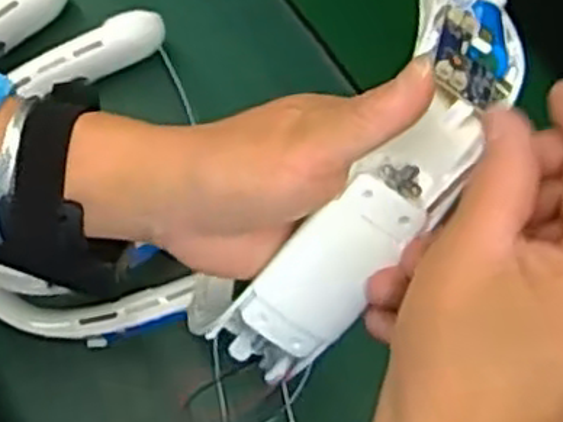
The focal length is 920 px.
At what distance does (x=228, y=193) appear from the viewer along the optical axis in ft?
1.170

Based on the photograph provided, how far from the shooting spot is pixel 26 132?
0.381 meters

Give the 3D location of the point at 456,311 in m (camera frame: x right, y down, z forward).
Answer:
(0.053, 0.030, 0.291)

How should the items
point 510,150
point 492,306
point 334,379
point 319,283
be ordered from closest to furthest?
point 492,306 → point 510,150 → point 319,283 → point 334,379

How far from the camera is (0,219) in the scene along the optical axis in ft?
1.267

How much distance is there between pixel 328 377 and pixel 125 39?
0.294 meters

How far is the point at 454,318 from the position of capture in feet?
0.957

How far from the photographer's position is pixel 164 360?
705 millimetres

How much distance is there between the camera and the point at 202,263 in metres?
0.388

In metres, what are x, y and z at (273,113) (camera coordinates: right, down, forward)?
(-0.003, -0.038, 0.361)

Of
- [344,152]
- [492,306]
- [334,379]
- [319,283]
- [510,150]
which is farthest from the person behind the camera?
[334,379]

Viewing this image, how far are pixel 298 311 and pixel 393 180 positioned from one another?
0.228ft

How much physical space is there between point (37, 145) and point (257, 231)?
0.099 m

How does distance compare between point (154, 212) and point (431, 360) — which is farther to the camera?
point (154, 212)

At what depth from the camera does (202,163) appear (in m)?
0.360

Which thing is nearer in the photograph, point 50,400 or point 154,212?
point 154,212

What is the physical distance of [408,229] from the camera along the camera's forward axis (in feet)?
1.214

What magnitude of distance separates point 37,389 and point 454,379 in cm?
47.1

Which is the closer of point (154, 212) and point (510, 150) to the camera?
point (510, 150)

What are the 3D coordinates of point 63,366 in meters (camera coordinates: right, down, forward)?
(-0.166, 0.117, 0.702)

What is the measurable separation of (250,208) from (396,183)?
5.9 centimetres

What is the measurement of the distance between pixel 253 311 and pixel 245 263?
0.023 metres

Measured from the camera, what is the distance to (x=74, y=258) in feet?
1.407
